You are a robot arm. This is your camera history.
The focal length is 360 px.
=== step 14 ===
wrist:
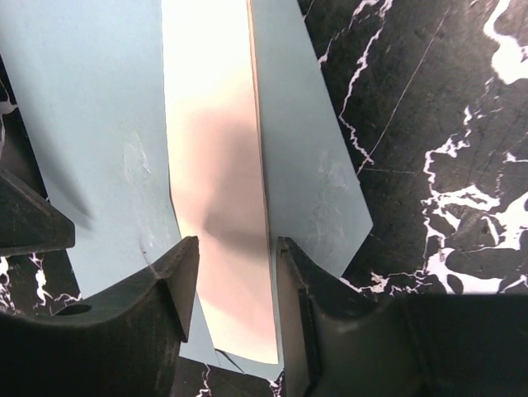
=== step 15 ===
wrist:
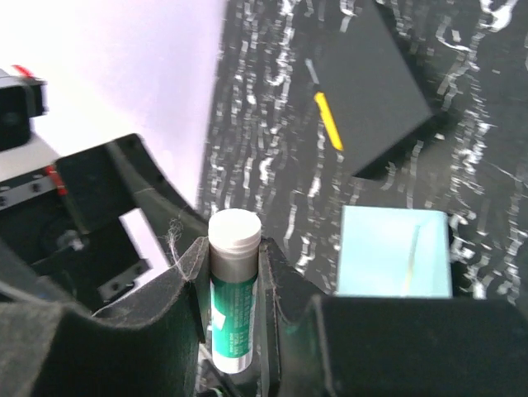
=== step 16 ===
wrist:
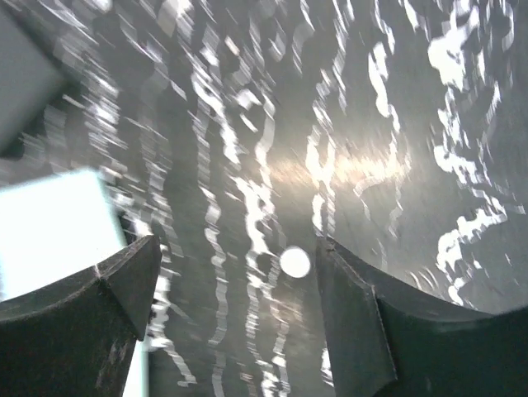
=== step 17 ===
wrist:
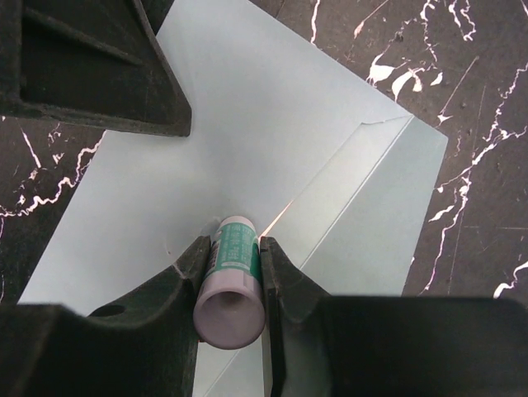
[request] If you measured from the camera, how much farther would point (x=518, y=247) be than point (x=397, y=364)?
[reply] around 13.9 cm
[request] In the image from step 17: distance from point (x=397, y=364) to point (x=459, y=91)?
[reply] around 15.4 cm
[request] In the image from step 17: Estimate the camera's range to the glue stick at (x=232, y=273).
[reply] around 10.6 cm
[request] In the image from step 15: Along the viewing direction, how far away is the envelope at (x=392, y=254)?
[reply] around 35.2 cm
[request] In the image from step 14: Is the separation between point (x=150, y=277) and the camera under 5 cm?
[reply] nope
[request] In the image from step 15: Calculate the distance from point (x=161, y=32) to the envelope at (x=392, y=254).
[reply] around 65.1 cm
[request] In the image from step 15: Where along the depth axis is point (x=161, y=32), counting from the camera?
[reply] around 73.9 cm
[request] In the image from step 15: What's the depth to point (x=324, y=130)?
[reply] around 45.5 cm
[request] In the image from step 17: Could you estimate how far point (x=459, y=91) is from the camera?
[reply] around 15.3 cm
